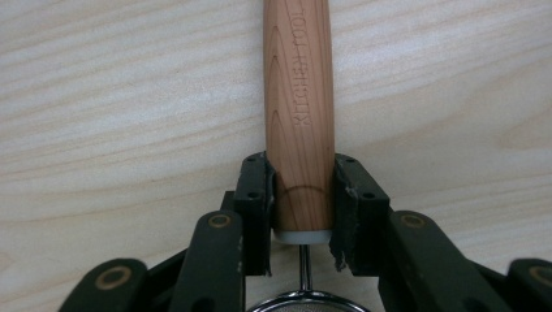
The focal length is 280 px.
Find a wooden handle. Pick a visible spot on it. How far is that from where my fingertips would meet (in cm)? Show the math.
Where the fingertips would meet: at (300, 174), depth: about 11.4 cm
Wooden handle: at (297, 44), depth: about 8.5 cm
Ahead = object depth - fingertip depth = 8.5 - 11.4 = -2.9 cm
Right of the fingertips: about -0.3 cm
Down from the fingertips: about -4.1 cm
Distance = sqrt(ahead^2 + right^2 + down^2) = sqrt((-2.9)^2 + (-0.3)^2 + (-4.1)^2) = 5.0 cm
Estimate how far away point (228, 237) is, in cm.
6.5
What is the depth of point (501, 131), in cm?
11.5
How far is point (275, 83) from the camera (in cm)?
8.7
